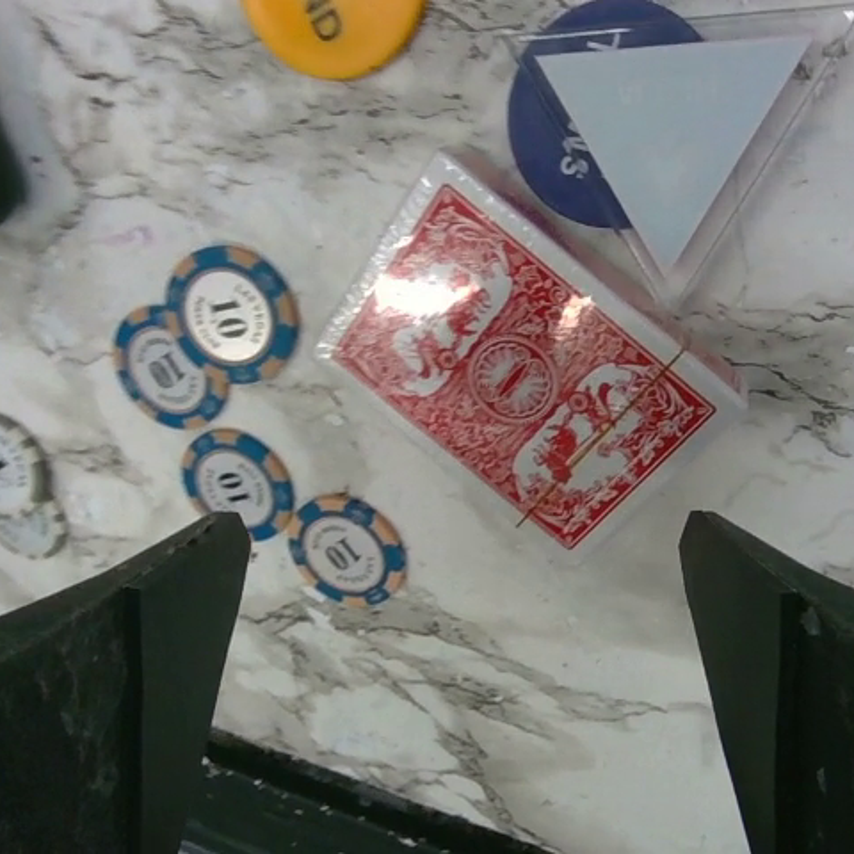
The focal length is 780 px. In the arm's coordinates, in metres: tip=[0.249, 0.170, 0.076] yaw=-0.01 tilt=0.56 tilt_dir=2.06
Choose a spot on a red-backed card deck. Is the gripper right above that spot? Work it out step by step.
Red-backed card deck: pixel (507, 347)
Spot straight below the gripper: (533, 432)
Offset right in the image ≈ -0.006 m
Offset up in the image ≈ 0.022 m
Image right, in the arm's axes = (cos(yaw), sin(yaw)) = (cos(-0.01), sin(-0.01)) = (1.000, -0.010)
Image up, in the arm's axes = (-sin(yaw), cos(yaw)) = (0.010, 1.000)
Move = offset right × image right + offset up × image up = -0.006 × (1.000, -0.010) + 0.022 × (0.010, 1.000) = (-0.006, 0.022) m
New position = tip + move = (0.249, 0.170) + (-0.006, 0.022) = (0.243, 0.192) m
Length of the move = √((-0.006)² + 0.022²) = 0.023 m
Lined up (within 0.02 m)? 0.023 ≥ 0.02, so no
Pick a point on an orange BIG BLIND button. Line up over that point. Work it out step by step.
Orange BIG BLIND button: pixel (330, 52)
Spot straight below the gripper: (533, 432)
Offset right in the image ≈ -0.052 m
Offset up in the image ≈ 0.089 m
Image right, in the arm's axes = (cos(yaw), sin(yaw)) = (cos(-0.01), sin(-0.01)) = (1.000, -0.010)
Image up, in the arm's axes = (-sin(yaw), cos(yaw)) = (0.010, 1.000)
Move = offset right × image right + offset up × image up = -0.052 × (1.000, -0.010) + 0.089 × (0.010, 1.000) = (-0.051, 0.090) m
New position = tip + move = (0.249, 0.170) + (-0.051, 0.090) = (0.198, 0.260) m
Length of the move = √((-0.051)² + 0.090²) = 0.103 m
Lined up already (within 0.02 m)? 0.103 ≥ 0.02, so no
